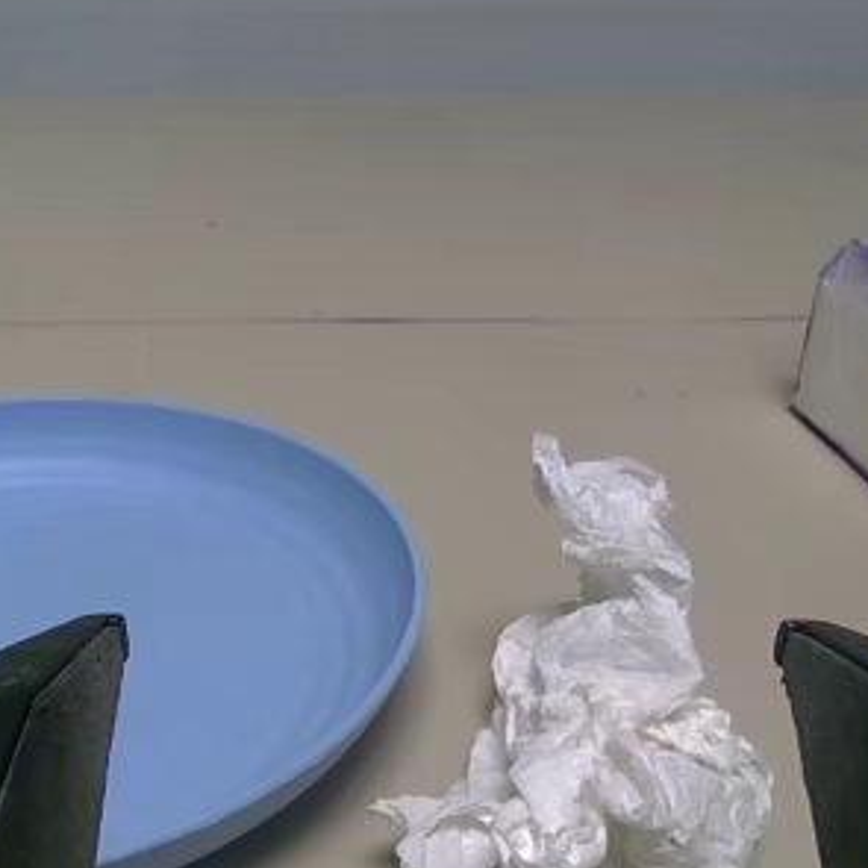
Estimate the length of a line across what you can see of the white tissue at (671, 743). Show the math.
Actual span ≈ 5.8 cm
Edges: (493, 666), (768, 786)
Apparent span = √((768 − 493)² + (786 − 666)²) = 300 px
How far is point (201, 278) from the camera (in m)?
0.54
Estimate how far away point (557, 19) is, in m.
1.14
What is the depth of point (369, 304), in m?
0.50
